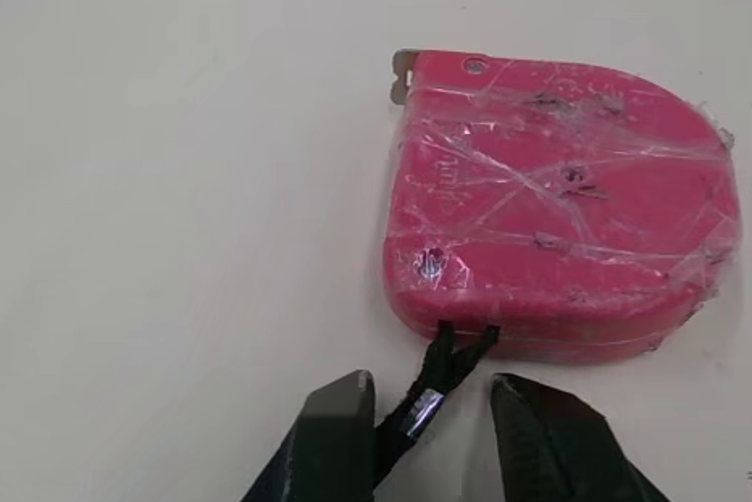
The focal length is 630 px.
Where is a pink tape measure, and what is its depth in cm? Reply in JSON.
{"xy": [564, 202], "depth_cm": 10.2}
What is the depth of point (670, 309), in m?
0.10
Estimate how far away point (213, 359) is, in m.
0.11
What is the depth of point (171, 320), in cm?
11.1
